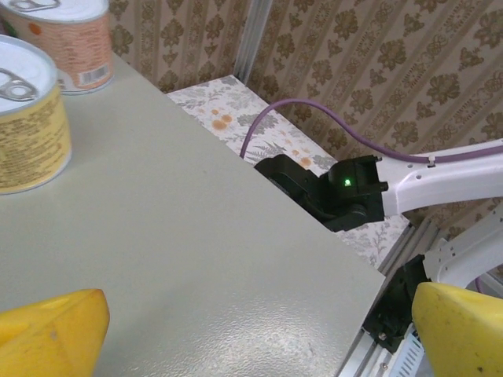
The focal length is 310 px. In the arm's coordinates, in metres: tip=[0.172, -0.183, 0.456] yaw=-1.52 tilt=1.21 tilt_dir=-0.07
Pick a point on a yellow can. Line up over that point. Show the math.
Yellow can: at (35, 145)
Going straight down, the gripper lands at: (209, 369)
Error right in the picture ≈ -0.118 m
Error up in the picture ≈ 0.101 m
Picture right, in the arm's axes = (cos(yaw), sin(yaw)) = (cos(-1.52), sin(-1.52)) = (0.051, -0.999)
Picture up, in the arm's axes = (-sin(yaw), cos(yaw)) = (0.999, 0.051)
Move = error right × picture right + error up × picture up = -0.118 × (0.051, -0.999) + 0.101 × (0.999, 0.051) = (0.095, 0.123) m
New position = tip + move = (0.172, -0.183) + (0.095, 0.123) = (0.267, -0.060) m
Distance to move = √(0.095² + 0.123²) = 0.155 m
Lined up to begin with (within 0.02 m)? 0.155 ≥ 0.02, so no
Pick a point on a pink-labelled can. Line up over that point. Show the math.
Pink-labelled can: at (68, 29)
Going straight down, the gripper lands at: (209, 369)
Error right in the picture ≈ -0.130 m
Error up in the picture ≈ 0.195 m
Picture right, in the arm's axes = (cos(yaw), sin(yaw)) = (cos(-1.52), sin(-1.52)) = (0.051, -0.999)
Picture up, in the arm's axes = (-sin(yaw), cos(yaw)) = (0.999, 0.051)
Move = error right × picture right + error up × picture up = -0.130 × (0.051, -0.999) + 0.195 × (0.999, 0.051) = (0.188, 0.140) m
New position = tip + move = (0.172, -0.183) + (0.188, 0.140) = (0.360, -0.043) m
Distance to move = √(0.188² + 0.140²) = 0.234 m
Lined up to begin with (within 0.02 m)? 0.234 ≥ 0.02, so no
